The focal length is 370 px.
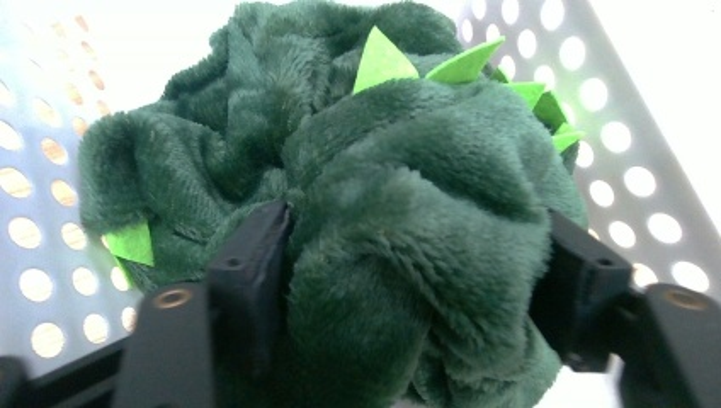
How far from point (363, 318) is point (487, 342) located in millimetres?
22

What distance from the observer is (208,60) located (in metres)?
0.139

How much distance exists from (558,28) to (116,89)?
17.6 centimetres

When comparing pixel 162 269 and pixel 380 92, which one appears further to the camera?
pixel 162 269

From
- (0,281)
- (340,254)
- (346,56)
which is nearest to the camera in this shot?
(340,254)

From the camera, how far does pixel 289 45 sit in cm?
12.6

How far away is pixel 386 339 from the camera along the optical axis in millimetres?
69

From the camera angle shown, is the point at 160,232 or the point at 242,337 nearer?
the point at 242,337

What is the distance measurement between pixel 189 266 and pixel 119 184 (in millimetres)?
33

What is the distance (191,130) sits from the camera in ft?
0.432

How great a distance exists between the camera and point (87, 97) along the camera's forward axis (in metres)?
0.140

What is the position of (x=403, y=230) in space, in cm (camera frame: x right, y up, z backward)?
(0.8, -0.5, -6.5)

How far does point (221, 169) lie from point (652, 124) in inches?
5.05

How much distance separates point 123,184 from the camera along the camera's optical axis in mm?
116

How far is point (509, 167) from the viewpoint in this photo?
2.55 inches

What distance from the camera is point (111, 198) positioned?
0.112m

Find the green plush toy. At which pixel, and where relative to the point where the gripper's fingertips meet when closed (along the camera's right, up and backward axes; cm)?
[374,211], offset (-0.7, 0.6, 5.2)

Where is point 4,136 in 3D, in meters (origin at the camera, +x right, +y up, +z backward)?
(-0.096, 0.018, -0.098)
